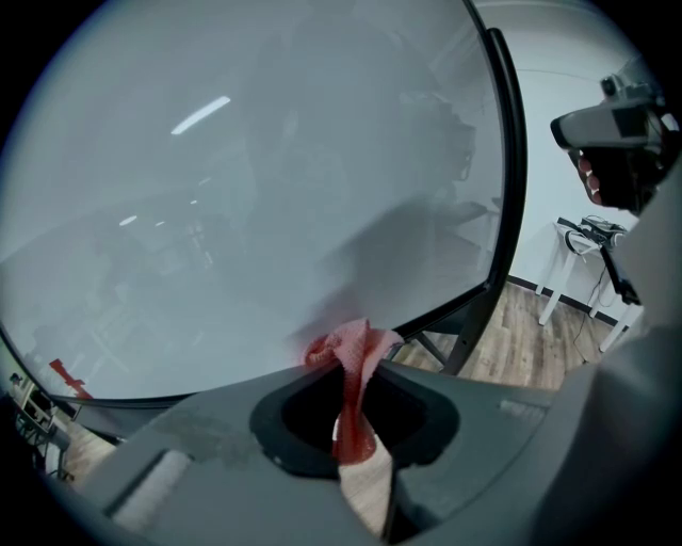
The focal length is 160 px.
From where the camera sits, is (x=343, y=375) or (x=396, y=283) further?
(x=396, y=283)

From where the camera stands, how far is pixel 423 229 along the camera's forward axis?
10.8 cm

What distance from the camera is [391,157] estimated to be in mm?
90

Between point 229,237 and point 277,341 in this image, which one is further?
point 277,341

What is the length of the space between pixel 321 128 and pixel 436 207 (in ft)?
0.30

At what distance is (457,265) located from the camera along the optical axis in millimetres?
137

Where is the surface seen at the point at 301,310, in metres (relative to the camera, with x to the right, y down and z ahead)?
(-0.032, 0.026, 0.119)

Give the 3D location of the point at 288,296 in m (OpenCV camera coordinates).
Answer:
(-0.040, 0.014, 0.113)

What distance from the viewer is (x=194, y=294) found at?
0.09m

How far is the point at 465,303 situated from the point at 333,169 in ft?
0.66

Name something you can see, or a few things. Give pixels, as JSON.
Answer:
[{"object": "cloth", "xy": [354, 362]}]

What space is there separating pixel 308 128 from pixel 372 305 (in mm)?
127

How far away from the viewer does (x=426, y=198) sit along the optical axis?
99 millimetres

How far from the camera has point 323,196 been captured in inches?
3.30

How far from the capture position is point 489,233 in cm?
13.8

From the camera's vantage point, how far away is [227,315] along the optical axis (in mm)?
105

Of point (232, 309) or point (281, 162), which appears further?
point (232, 309)
